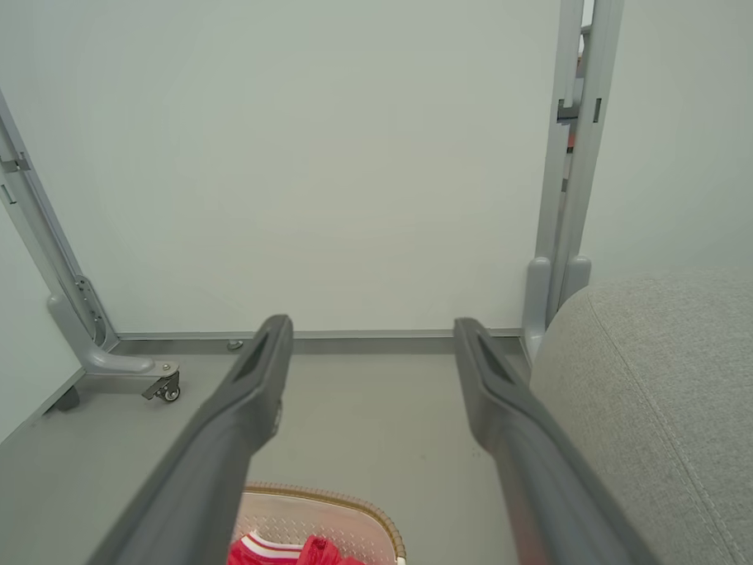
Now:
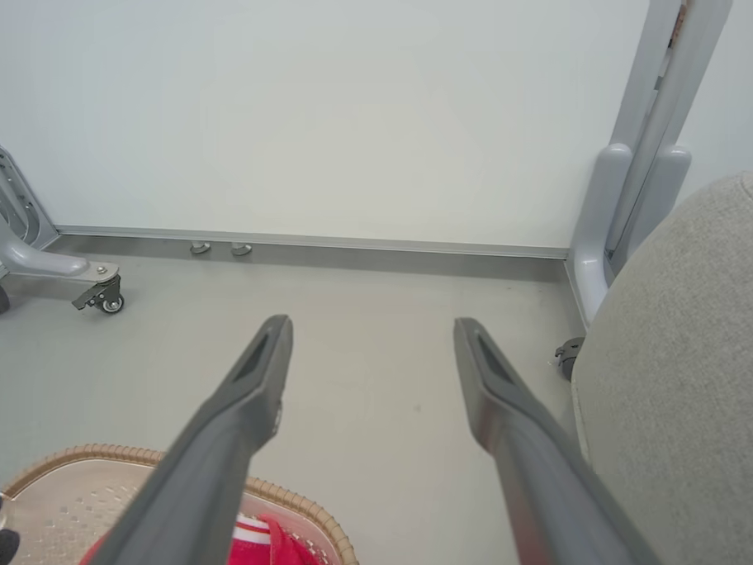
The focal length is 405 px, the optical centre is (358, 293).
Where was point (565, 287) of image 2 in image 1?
[522, 356]
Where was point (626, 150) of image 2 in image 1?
[546, 261]
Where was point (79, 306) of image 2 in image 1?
[148, 396]
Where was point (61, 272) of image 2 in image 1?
[133, 370]
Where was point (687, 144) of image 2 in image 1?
[587, 254]
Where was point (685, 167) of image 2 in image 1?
[588, 270]
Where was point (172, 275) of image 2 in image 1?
[214, 368]
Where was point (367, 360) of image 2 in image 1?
[381, 423]
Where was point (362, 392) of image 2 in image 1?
[379, 448]
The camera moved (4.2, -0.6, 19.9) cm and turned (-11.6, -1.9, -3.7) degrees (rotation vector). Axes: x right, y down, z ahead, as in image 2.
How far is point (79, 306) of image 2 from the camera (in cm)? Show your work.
Match in image 1: (148, 396)
Lens distortion: small
Corrected for the turn = (148, 396) rotated by (11.6, 1.9, 3.7) degrees = (167, 298)
Shift in x = 167 - 79 = 88 px
Pixels from centre = 167 - 358 = -191 px
Depth = (focal length * move right - pixels from centre * move ahead) / shift = (405 * 4.2 - (-191) * 19.9) / 88 = (1701 - (-3800.9)) / 88 = 5501.9 / 88 = 62.5 cm
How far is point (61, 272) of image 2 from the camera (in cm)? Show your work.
Match in image 1: (133, 370)
Lens distortion: small
Corrected for the turn = (133, 370) rotated by (11.6, 1.9, 3.7) degrees = (152, 273)
Shift in x = 152 - 61 = 91 px
Pixels from centre = 152 - 358 = -206 px
Depth = (focal length * move right - pixels from centre * move ahead) / shift = (405 * 4.2 - (-206) * 19.9) / 91 = (1701 - (-4099.4)) / 91 = 5800.4 / 91 = 63.7 cm
